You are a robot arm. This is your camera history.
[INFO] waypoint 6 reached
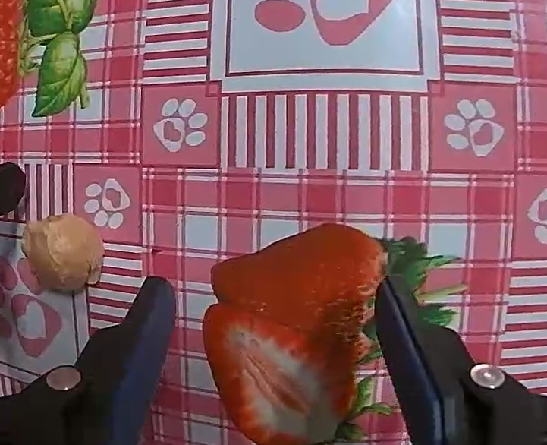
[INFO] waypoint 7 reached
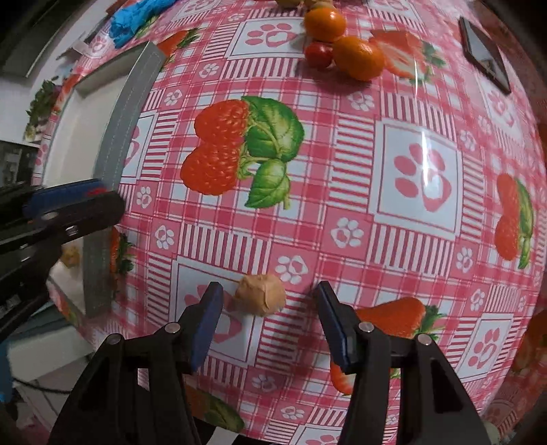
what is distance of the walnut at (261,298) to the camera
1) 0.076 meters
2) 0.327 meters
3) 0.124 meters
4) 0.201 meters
3

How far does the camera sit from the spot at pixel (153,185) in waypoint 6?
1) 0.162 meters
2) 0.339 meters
1

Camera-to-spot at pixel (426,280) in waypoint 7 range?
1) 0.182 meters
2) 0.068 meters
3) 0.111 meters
3

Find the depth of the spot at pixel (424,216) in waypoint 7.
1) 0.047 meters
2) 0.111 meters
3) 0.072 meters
2

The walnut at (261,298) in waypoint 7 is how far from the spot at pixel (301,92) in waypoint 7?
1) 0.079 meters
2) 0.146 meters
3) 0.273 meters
2

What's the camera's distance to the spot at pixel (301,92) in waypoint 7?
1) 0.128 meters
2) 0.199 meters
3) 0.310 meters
1

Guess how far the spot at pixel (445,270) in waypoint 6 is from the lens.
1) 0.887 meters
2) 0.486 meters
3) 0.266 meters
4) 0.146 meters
4

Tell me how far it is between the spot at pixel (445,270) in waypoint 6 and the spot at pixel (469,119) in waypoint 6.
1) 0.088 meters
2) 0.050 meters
2

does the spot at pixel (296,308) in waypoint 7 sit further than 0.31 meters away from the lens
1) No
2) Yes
1

